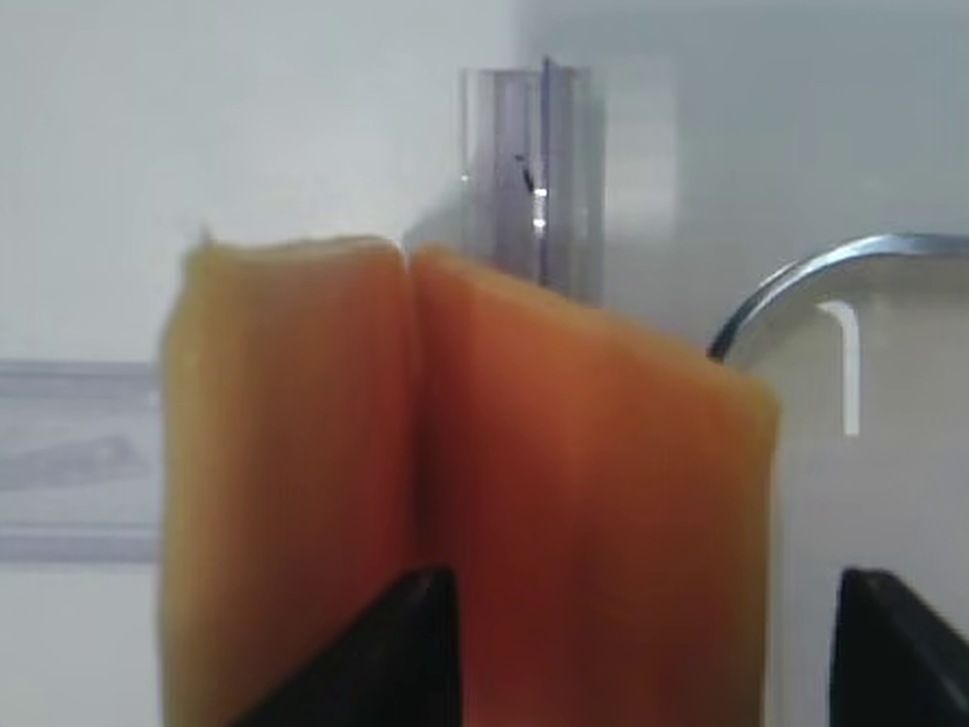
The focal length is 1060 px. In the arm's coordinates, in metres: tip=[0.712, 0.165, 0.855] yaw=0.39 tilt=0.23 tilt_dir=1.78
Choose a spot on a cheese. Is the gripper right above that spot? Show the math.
Cheese: at (595, 586)
Where the gripper would land: (647, 610)
Offset right in the picture ≈ -0.006 m
Offset up in the picture ≈ 0.004 m
Picture right, in the arm's axes = (cos(yaw), sin(yaw)) = (cos(0.39), sin(0.39)) = (0.925, 0.380)
Picture up, in the arm's axes = (-sin(yaw), cos(yaw)) = (-0.380, 0.925)
Move = offset right × picture right + offset up × picture up = -0.006 × (0.925, 0.380) + 0.004 × (-0.380, 0.925) = (-0.007, 0.001) m
New position = tip + move = (0.712, 0.165) + (-0.007, 0.001) = (0.705, 0.166) m
Distance to move = √((-0.007)² + 0.001²) = 0.007 m
Lined up (within 0.02 m)? 0.007 < 0.02, so yes
